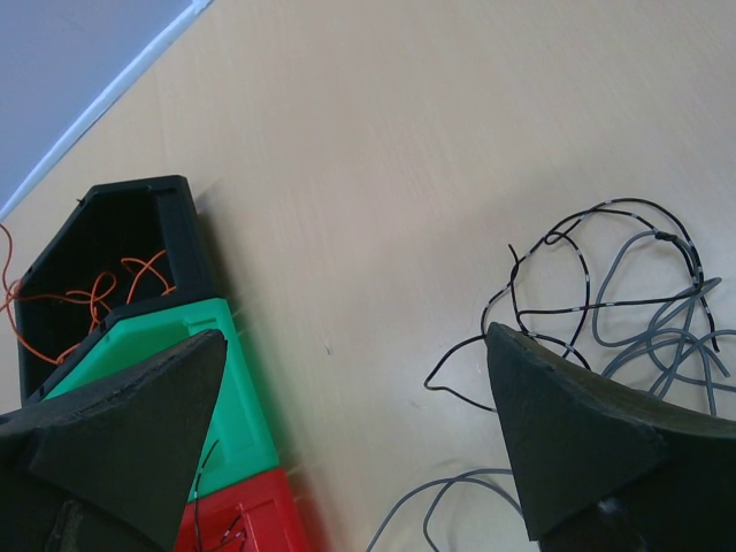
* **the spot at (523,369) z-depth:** 11cm
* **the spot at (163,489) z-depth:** 10cm
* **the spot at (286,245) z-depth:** 33cm
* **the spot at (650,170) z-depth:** 21cm
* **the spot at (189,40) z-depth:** 44cm
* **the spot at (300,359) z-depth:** 30cm
